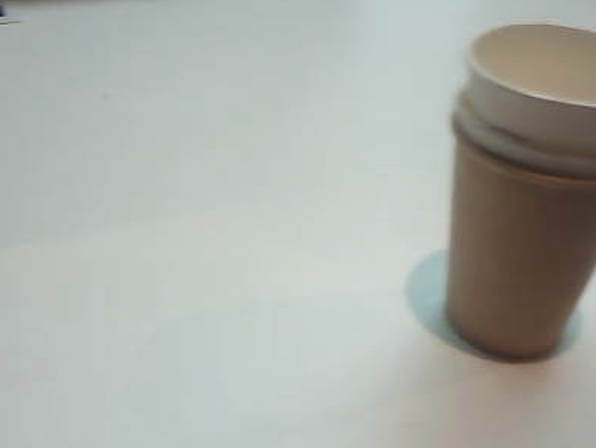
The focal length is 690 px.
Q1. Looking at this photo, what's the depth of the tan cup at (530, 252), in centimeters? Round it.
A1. 26 centimeters

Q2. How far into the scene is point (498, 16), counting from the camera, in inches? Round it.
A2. 27 inches

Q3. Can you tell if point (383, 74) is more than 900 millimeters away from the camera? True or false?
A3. false

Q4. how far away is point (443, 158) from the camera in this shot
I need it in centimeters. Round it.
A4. 44 centimeters

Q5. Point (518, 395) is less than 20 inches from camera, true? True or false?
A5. true

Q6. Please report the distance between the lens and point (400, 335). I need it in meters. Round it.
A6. 0.30 meters

